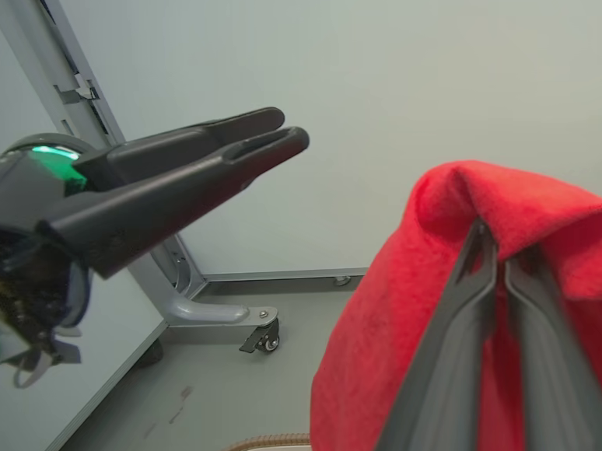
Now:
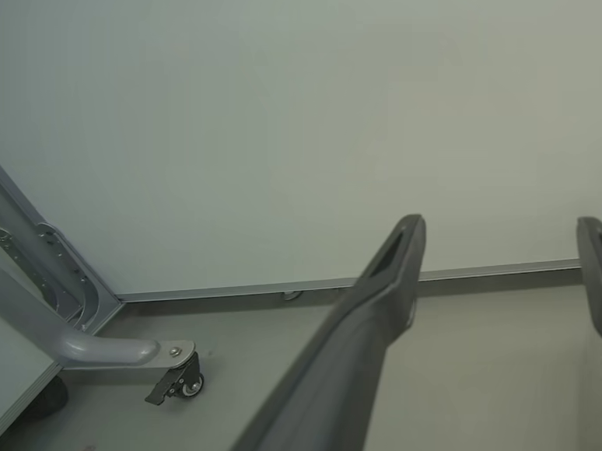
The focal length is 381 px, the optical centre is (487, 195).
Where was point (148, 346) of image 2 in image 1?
[242, 309]
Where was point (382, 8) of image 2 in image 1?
[445, 78]
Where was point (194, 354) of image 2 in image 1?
[276, 318]
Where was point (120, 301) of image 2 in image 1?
[205, 280]
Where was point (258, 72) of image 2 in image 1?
[355, 113]
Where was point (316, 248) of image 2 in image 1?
[373, 241]
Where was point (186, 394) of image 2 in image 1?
[267, 349]
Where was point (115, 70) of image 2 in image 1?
[253, 105]
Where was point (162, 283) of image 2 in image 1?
[245, 265]
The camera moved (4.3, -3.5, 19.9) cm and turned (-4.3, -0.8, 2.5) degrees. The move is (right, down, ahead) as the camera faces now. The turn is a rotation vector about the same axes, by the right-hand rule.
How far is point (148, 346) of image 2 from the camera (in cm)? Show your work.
Same point in image 1: (242, 309)
Lens distortion: too large to triangulate
Depth by eye ~ 52.4 cm
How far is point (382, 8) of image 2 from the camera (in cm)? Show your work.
Same point in image 1: (445, 78)
Lens distortion: small
With the camera's turn undone = (445, 78) rotated by (4.3, 0.8, -2.5) degrees = (444, 48)
Disparity in x = 444 - 382 = 62 px
Pixels from centre = 444 - 487 = -43 px
Depth = (focal length * move right - pixels from centre * move ahead) / disparity = (381 * 4.3 - (-43) * 19.9) / 62 = (1638.3 - (-855.7)) / 62 = 2494 / 62 = 40.2 cm
